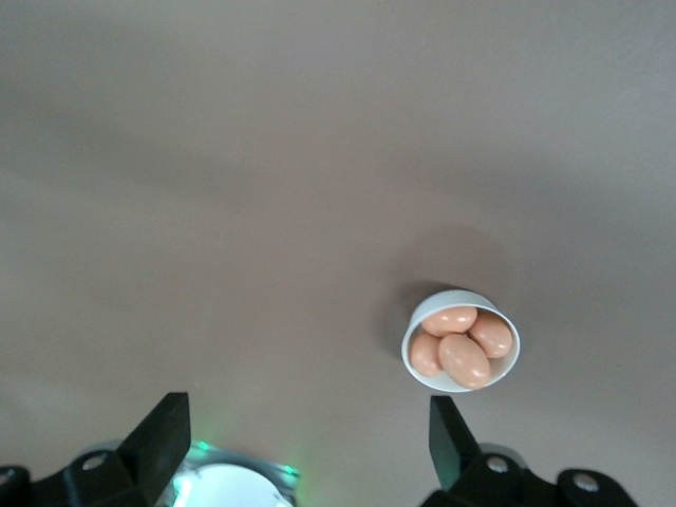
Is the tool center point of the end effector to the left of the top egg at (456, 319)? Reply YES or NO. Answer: YES
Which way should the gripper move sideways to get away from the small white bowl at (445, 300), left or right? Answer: left
